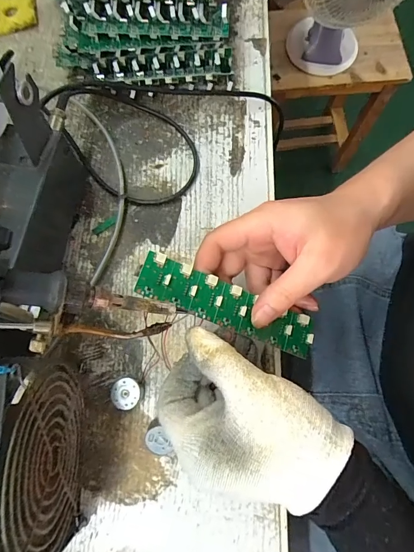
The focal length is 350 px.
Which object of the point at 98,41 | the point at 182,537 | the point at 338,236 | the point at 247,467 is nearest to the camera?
the point at 247,467

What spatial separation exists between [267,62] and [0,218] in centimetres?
30.5

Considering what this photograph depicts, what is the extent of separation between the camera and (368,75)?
2.396 feet

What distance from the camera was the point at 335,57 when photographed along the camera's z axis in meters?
0.736

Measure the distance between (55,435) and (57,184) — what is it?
219mm

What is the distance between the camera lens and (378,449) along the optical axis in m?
0.338

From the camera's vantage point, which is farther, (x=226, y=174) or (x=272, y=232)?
(x=226, y=174)

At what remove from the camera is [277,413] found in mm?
200

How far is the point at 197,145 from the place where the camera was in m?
0.346

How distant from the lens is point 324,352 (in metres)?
0.404

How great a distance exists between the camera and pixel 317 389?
0.404 m

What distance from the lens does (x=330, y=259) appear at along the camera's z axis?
0.767 feet

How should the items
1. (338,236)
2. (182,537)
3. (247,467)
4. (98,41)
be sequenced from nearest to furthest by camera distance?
(247,467) < (338,236) < (182,537) < (98,41)

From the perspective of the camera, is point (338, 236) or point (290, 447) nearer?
point (290, 447)

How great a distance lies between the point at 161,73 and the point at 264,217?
20.3cm

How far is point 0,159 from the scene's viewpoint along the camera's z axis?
0.875 ft

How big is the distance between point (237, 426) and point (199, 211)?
19.5 cm

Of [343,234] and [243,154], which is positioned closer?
[343,234]

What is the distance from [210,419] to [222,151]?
0.247 m

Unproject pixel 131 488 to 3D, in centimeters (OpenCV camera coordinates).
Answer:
(-5.7, 16.0, 27.1)

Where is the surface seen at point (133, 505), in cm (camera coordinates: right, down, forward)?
(-5.5, 17.1, 26.9)

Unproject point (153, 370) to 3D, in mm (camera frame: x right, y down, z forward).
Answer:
(-45, 78, 295)

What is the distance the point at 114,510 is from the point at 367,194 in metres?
0.302
